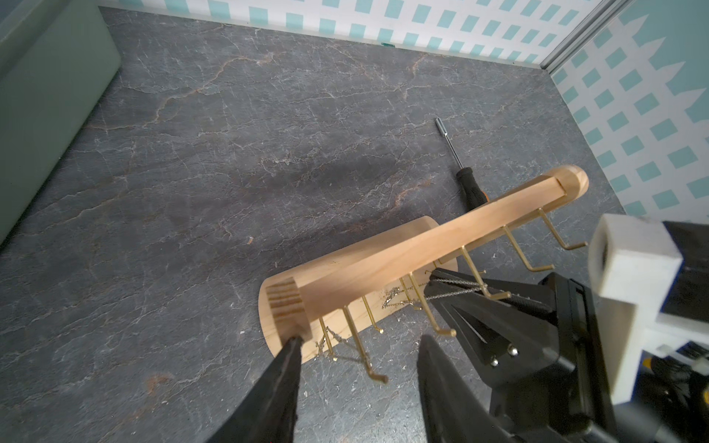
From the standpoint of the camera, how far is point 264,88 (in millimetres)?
361

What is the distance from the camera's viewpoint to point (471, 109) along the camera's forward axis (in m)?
0.485

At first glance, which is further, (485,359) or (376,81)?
(376,81)

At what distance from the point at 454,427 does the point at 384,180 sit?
32.1 centimetres

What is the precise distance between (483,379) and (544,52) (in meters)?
0.792

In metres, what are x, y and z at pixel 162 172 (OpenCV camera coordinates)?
(-0.220, -0.045, 0.279)

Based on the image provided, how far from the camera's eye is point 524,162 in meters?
0.475

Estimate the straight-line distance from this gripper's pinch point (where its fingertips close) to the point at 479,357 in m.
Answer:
0.129

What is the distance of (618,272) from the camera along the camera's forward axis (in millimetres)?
117

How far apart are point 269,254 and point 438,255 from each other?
20.5 centimetres

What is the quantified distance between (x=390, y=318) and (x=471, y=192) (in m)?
0.220

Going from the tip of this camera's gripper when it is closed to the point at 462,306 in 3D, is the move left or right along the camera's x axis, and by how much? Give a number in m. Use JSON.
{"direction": "right", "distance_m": 0.075}

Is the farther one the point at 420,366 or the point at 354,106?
the point at 354,106

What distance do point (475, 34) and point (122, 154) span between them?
67.0 centimetres

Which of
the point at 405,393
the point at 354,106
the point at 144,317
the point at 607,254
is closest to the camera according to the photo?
the point at 607,254

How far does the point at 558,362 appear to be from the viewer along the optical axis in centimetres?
14.0

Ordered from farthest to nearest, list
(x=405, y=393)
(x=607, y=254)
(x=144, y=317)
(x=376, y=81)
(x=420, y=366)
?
(x=376, y=81) > (x=405, y=393) > (x=144, y=317) > (x=607, y=254) > (x=420, y=366)

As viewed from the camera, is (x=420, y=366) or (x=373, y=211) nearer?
(x=420, y=366)

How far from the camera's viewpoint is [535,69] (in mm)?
622

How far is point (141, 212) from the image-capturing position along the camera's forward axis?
0.853ft

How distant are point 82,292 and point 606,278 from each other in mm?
387

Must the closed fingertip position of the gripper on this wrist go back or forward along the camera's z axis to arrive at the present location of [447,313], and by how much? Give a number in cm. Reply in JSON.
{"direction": "forward", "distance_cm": 9.4}

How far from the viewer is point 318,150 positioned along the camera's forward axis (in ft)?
1.148

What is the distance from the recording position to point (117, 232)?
9.75 inches

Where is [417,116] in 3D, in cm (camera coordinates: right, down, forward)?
(10.5, -16.0, 43.4)

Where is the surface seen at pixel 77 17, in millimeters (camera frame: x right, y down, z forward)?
(-262, -172, 231)

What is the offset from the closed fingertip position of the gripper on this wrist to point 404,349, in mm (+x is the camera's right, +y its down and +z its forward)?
(54, 96, 192)
